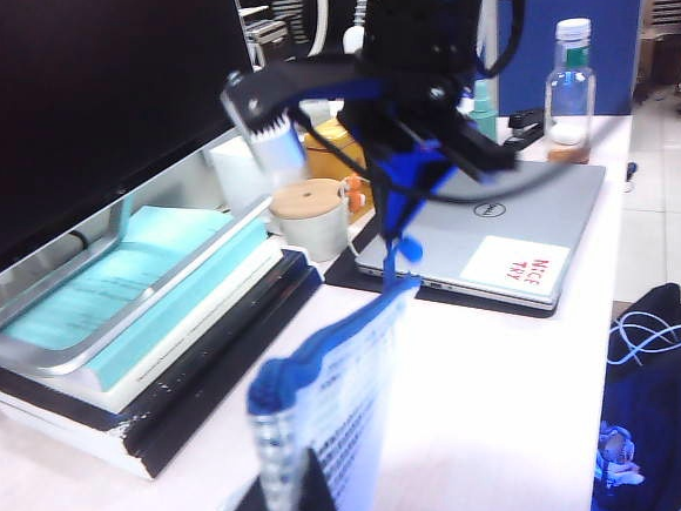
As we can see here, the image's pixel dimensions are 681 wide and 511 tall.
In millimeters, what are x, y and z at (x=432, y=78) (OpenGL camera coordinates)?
(46, 89, -268)

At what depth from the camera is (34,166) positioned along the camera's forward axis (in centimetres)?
43.0

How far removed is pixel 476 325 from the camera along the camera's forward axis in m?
0.536

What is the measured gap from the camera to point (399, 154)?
0.288 metres

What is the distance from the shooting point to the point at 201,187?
852 mm

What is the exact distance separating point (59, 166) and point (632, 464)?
985mm

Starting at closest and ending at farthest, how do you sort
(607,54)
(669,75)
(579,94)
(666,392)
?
(579,94)
(666,392)
(607,54)
(669,75)

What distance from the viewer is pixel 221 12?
0.602 m

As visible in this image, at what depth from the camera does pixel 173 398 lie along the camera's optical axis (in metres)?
0.464

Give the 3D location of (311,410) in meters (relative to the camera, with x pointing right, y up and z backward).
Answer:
(-0.005, -0.028, -0.096)

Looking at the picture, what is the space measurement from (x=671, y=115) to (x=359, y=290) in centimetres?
301.6

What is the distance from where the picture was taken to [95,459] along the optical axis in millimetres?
466

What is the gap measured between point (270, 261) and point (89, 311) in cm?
19.2

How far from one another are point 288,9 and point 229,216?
124.82 inches

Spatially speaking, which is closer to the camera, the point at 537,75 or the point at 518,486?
the point at 518,486

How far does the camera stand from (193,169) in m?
0.832

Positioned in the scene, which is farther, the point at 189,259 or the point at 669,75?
the point at 669,75
